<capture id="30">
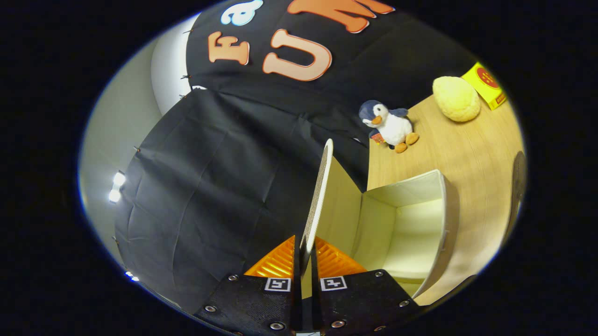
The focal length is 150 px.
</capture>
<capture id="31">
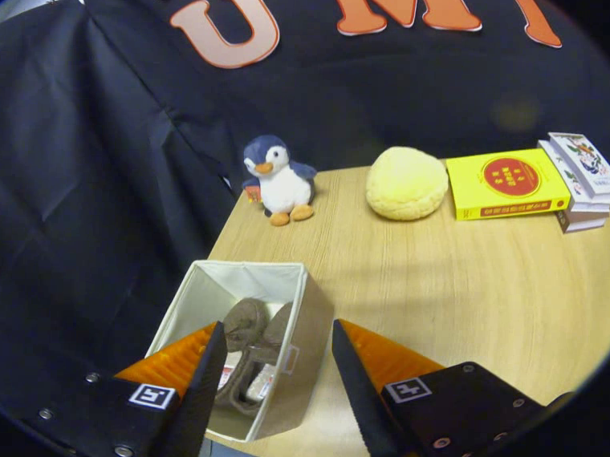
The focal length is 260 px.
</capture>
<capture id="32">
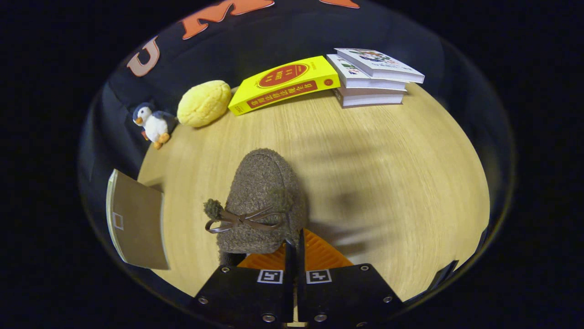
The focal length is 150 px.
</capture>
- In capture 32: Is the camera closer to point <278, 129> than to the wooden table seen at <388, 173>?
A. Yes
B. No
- B
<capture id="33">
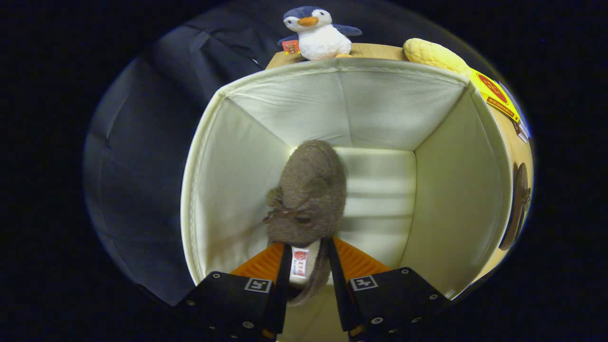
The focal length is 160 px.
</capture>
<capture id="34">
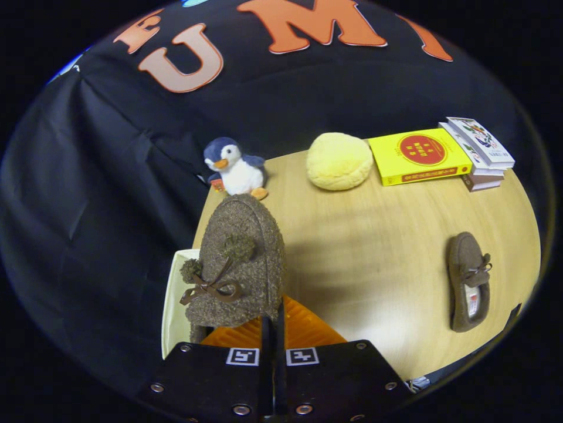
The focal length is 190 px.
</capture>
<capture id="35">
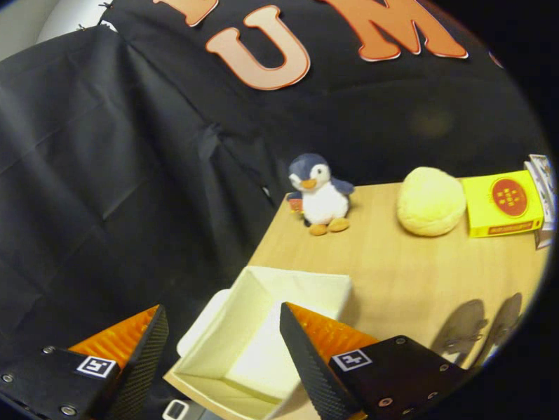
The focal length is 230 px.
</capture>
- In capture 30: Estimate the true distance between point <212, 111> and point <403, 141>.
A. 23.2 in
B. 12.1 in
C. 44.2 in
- C
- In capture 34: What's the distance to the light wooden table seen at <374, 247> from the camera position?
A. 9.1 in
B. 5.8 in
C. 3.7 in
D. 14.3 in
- D
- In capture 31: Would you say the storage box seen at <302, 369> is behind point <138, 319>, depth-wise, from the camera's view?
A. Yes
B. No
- B
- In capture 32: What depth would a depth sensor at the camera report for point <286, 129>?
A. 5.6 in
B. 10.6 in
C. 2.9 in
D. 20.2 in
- B
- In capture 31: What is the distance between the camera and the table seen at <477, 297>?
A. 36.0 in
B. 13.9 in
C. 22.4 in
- B
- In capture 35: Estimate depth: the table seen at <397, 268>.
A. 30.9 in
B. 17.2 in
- B
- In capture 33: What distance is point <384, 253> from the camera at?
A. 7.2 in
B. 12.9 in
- A
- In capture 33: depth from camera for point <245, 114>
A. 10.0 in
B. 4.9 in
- B
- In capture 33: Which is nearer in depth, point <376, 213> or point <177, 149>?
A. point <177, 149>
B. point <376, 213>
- B
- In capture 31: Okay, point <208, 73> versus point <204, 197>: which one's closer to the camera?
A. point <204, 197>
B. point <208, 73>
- B
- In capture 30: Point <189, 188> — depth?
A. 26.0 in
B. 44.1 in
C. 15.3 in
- A
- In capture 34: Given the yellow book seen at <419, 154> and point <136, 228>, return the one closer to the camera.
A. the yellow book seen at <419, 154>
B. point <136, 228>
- A
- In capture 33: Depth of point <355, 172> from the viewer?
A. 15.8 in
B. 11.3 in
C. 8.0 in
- C
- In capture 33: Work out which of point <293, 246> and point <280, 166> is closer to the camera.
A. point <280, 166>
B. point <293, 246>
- B
